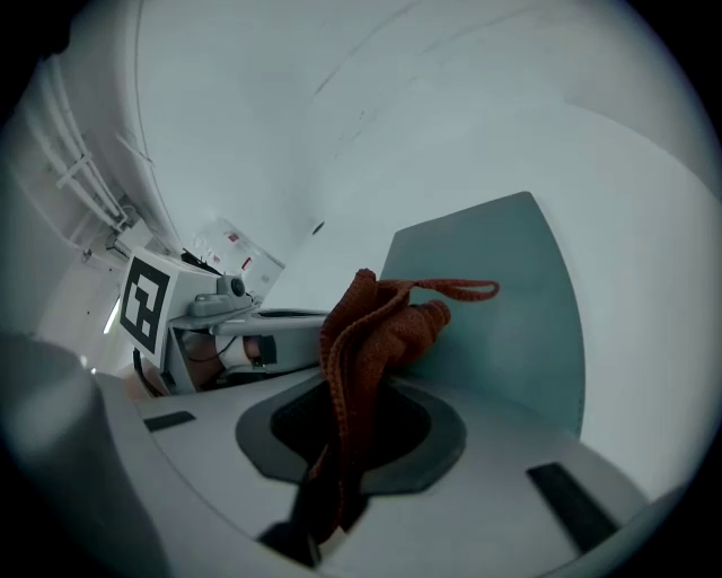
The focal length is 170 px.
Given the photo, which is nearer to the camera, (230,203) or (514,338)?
(514,338)

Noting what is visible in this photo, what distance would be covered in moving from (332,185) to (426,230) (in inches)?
20.64

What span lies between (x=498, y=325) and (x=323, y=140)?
60.7cm

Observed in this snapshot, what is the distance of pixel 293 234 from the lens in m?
0.905

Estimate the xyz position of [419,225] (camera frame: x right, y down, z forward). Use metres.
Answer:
(0.066, -0.066, 0.180)

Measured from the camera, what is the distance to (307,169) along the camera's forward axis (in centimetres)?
53.3

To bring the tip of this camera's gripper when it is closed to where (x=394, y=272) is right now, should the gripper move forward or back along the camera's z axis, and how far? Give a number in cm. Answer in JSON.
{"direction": "forward", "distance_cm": 6.0}

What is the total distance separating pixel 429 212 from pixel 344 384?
0.213 metres

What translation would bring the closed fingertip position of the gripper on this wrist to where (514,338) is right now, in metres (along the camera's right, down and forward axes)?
(0.089, -0.024, -0.037)

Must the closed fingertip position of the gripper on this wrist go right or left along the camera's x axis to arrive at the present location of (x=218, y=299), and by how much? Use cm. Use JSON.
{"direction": "left", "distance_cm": 9.8}

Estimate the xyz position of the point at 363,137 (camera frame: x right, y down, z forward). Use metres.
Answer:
(0.011, -0.404, 0.385)

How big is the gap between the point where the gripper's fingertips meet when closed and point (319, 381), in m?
0.032

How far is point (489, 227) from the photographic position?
0.381 feet

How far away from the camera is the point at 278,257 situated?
1240 mm

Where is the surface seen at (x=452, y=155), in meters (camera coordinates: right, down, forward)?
(0.175, -0.242, 0.253)

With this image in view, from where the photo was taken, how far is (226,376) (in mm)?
94

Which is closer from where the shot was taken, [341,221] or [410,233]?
[410,233]

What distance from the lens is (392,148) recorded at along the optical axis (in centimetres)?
38.8

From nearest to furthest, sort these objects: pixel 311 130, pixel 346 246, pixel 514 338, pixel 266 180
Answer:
pixel 514 338, pixel 346 246, pixel 311 130, pixel 266 180

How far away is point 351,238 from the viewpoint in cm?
32.6

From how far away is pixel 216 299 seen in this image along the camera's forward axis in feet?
0.340

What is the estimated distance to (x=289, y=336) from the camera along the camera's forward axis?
0.330 ft

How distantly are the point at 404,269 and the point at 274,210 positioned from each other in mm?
870

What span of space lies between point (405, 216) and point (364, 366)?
0.724ft

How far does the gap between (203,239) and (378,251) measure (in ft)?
4.629

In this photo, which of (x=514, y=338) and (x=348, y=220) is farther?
(x=348, y=220)

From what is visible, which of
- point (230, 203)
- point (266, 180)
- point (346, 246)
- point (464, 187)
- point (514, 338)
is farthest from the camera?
point (230, 203)
